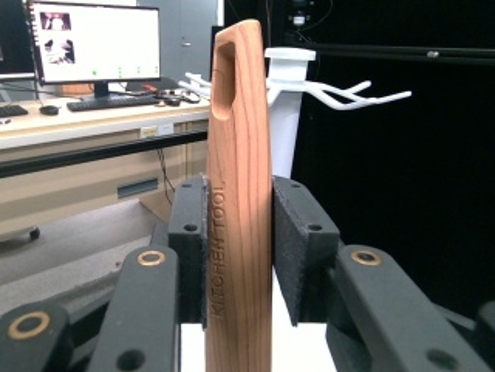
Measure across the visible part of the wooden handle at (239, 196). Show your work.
Real size ≈ 1.7 cm
Opposite edges: (211, 196), (269, 196)
Apparent size = 269 − 211 = 58 px
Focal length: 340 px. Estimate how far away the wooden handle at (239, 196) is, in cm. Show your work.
Distance from the camera = focal length × real size / apparent size = 340 × 1.7 / 58 = 10.0 cm
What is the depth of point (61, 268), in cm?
160.1
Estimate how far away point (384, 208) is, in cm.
117.2
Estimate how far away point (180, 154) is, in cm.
163.4
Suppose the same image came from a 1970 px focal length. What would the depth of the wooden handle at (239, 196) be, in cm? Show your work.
Distance from the camera = focal length × real size / apparent size = 1970 × 1.7 / 58 = 57.7 cm
